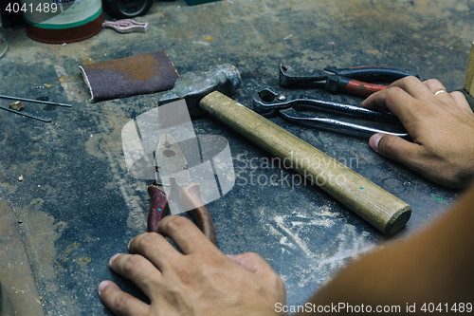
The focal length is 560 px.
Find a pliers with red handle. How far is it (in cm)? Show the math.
Position in the image: (341, 78)
Edges: (280, 78), (417, 77)
Span in the image = sqrt((417 - 280)^2 + (78 - 77)^2) = 137 px
Real span ≈ 16.9 cm
Depth = focal length * real span / span in the image = 560 * 16.9 / 137 = 69.1 cm
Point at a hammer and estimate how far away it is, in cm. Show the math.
Position in the image: (287, 146)
Edges: (181, 76), (403, 224)
Span in the image = sqrt((403 - 181)^2 + (224 - 76)^2) = 267 px
Real span ≈ 27.1 cm
Depth = focal length * real span / span in the image = 560 * 27.1 / 267 = 56.8 cm
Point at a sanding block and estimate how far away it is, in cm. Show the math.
Position in the image: (130, 76)
Edges: (85, 82), (175, 69)
Span in the image = sqrt((175 - 85)^2 + (82 - 69)^2) = 91 px
Real span ≈ 11.2 cm
Depth = focal length * real span / span in the image = 560 * 11.2 / 91 = 68.9 cm
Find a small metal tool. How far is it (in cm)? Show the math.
Position in the image: (306, 103)
Edges: (253, 100), (407, 134)
Span in the image = sqrt((407 - 253)^2 + (134 - 100)^2) = 158 px
Real span ≈ 18.0 cm
Depth = focal length * real span / span in the image = 560 * 18.0 / 158 = 63.8 cm
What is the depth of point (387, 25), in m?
0.855
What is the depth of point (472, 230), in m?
0.323
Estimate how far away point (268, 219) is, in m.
0.542
